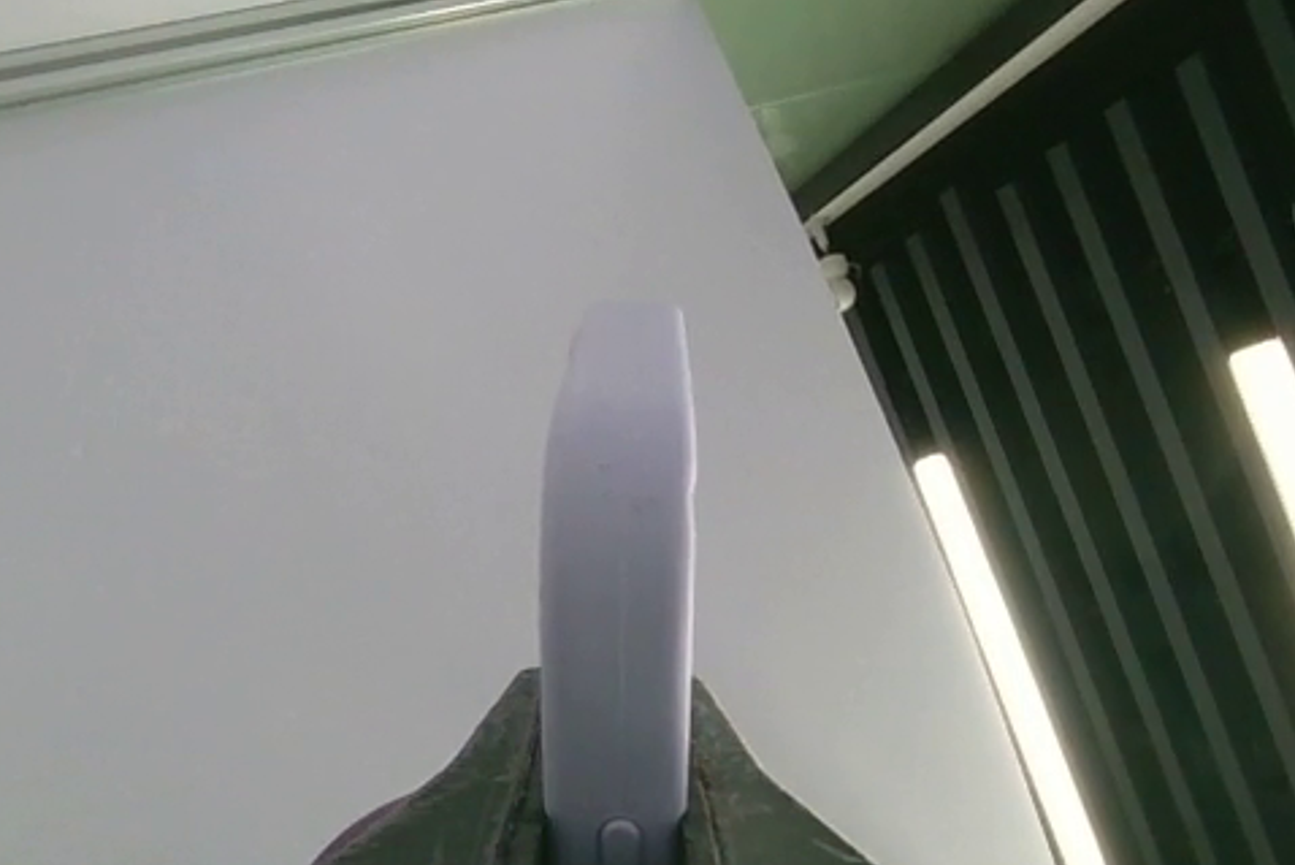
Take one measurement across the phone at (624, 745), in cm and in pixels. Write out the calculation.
Physical size ≈ 1.2 cm
Endpoints: (539, 744), (685, 747)
Apparent size = √((685 − 539)² + (747 − 744)²) = 146 px
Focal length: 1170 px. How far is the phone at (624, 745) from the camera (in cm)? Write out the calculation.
Depth = focal length × physical size / apparent size = 1170 × 1.2 / 146 = 9.6 cm
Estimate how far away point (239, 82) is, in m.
0.860
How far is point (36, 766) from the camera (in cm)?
75.3
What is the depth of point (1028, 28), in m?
1.878
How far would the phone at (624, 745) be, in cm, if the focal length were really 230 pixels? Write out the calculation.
Depth = focal length × physical size / apparent size = 230 × 1.2 / 146 = 1.9 cm
